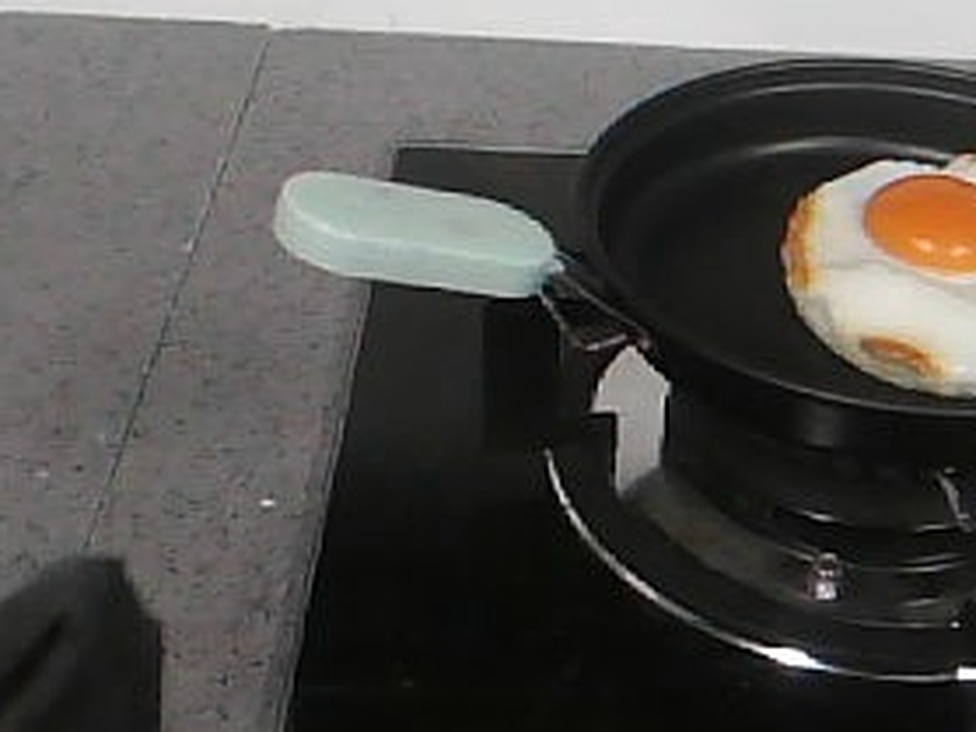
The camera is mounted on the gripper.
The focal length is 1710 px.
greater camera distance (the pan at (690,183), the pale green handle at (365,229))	pan
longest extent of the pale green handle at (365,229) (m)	0.063
